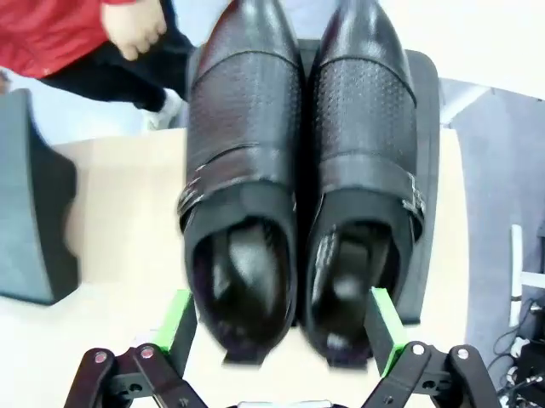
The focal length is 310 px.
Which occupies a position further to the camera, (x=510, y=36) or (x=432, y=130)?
(x=510, y=36)

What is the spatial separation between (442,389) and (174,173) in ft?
1.066

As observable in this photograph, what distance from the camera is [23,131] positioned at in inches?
9.37

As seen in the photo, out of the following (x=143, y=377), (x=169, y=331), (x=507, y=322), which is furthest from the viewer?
(x=507, y=322)

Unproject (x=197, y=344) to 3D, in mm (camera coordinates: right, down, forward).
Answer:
(-87, 156, 325)

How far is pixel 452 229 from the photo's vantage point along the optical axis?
320mm

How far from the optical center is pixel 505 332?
1.067m

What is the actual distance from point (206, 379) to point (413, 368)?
0.307m

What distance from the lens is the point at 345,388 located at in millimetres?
310

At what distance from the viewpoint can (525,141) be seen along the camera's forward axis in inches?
44.28

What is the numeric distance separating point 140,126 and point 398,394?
121.4cm

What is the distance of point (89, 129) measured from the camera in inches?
43.26

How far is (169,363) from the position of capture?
0.098 meters

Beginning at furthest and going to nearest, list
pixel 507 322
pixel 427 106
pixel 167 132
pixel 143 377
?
pixel 507 322 > pixel 167 132 > pixel 427 106 > pixel 143 377

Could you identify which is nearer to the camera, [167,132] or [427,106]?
[427,106]

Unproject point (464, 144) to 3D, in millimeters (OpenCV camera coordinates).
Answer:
(826, -286, 1128)

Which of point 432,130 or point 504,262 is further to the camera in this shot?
point 504,262

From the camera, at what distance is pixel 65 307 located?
338 mm

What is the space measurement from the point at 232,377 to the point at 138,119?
1.065 m

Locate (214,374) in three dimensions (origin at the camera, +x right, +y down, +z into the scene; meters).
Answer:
(-0.069, 0.193, 0.321)

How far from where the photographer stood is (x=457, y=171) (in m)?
0.328

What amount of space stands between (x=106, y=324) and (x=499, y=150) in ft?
5.060

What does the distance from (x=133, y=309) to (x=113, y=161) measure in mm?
183
